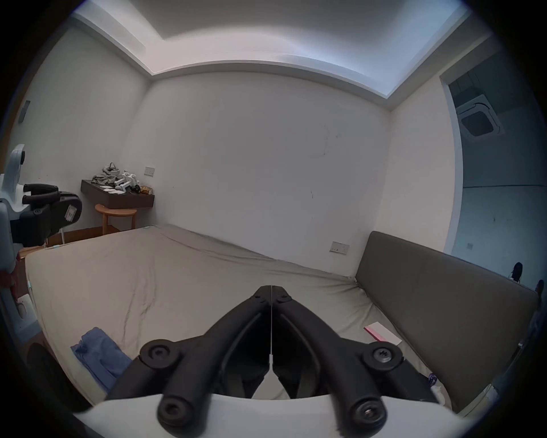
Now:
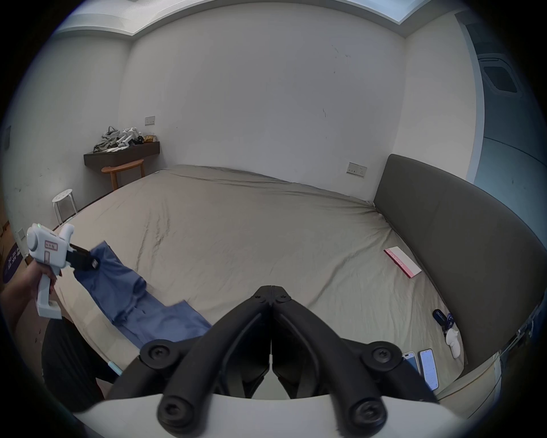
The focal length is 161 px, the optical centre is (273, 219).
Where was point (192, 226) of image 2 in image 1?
[179, 300]
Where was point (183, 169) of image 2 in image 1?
[172, 231]
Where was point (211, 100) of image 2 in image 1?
[209, 168]
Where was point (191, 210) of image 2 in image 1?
[178, 282]
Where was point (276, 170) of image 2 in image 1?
[262, 247]
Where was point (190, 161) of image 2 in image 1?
[180, 223]
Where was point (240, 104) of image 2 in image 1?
[235, 178]
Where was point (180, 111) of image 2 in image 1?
[179, 171]
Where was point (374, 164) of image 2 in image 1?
[356, 241]
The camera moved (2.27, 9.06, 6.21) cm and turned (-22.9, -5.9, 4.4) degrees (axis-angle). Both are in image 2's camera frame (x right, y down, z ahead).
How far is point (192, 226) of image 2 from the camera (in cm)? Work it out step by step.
Same point in image 1: (179, 300)
Lens distortion: too large to triangulate
Depth by eye ≈ 62.5 cm
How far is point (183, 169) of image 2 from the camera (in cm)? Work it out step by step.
Same point in image 1: (172, 231)
Lens distortion: too large to triangulate
Depth by eye ≈ 128.6 cm
